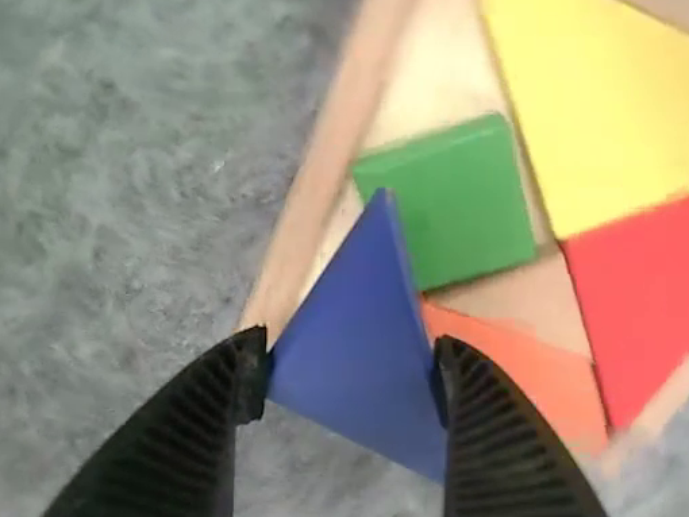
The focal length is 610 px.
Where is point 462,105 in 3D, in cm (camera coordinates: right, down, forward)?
(2.7, -3.5, 14.2)

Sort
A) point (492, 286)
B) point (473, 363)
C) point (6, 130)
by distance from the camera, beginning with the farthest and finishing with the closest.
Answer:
point (492, 286) > point (6, 130) > point (473, 363)

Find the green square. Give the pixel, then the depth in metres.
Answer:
[449, 200], 0.143 metres

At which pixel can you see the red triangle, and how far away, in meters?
(668, 266), 0.159 meters

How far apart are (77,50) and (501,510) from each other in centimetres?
12.0

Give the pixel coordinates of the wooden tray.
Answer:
[314, 219]

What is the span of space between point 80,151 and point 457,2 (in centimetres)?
9.1

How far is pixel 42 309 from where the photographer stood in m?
0.163

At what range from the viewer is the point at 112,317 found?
6.54 inches

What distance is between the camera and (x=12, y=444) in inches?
7.36

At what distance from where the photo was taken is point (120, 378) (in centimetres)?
17.7

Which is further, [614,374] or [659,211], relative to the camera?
[614,374]

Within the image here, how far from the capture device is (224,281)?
0.162 meters

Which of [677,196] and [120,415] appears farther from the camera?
[120,415]

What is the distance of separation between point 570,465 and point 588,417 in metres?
0.102

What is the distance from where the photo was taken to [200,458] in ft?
0.299

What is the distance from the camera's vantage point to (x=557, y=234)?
0.153m

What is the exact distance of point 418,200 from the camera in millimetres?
143

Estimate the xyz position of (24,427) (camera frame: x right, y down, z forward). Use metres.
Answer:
(-0.096, 0.050, 0.184)

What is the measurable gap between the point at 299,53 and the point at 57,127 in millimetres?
57
